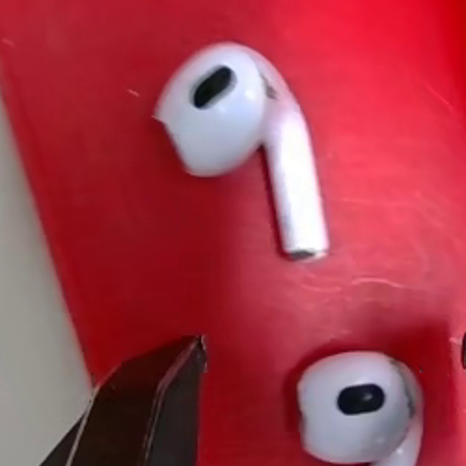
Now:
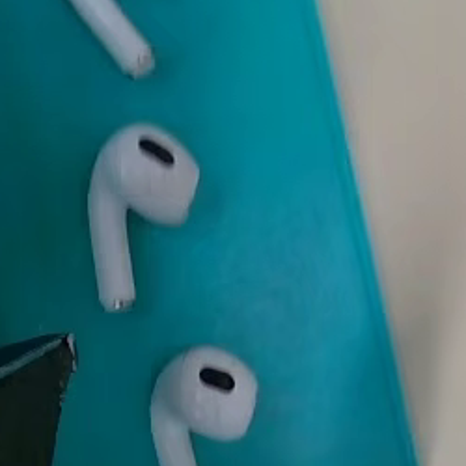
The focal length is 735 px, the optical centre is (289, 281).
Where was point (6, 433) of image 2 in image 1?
on the gripper
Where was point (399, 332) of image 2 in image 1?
out of view
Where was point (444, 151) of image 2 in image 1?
out of view
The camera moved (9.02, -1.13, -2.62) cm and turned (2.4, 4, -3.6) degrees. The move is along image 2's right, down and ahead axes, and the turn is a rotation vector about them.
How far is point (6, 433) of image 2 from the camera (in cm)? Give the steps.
Match in image 1: it moves with the camera, so can't triangulate
Estimated depth ~ 7.8 cm
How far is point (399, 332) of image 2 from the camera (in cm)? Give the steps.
Match in image 1: out of view, so can't triangulate
Estimated depth ~ 16.8 cm
